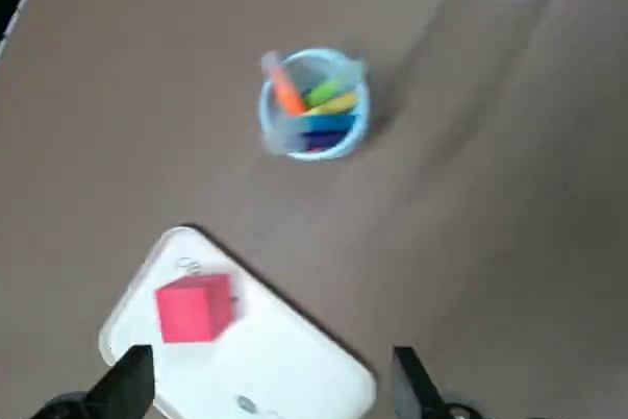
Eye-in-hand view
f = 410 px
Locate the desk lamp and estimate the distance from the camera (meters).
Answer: no desk lamp in view
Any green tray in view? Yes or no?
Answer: no
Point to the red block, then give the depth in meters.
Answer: (192, 311), 0.417 metres
